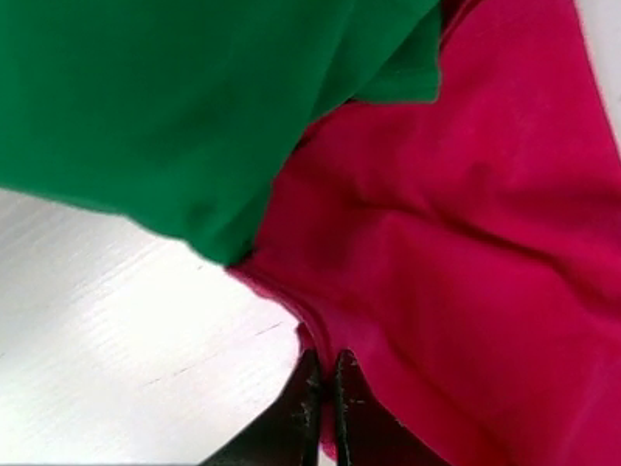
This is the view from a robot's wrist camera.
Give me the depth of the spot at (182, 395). Somewhere near 28.6 centimetres.
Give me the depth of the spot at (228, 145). Somewhere near 15.2 centimetres.
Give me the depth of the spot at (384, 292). Somewhere near 26.7 centimetres.
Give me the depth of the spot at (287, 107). Somewhere near 15.2 centimetres.
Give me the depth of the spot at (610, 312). Somewhere near 28.5 centimetres.
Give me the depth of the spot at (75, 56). Somewhere near 12.3 centimetres.
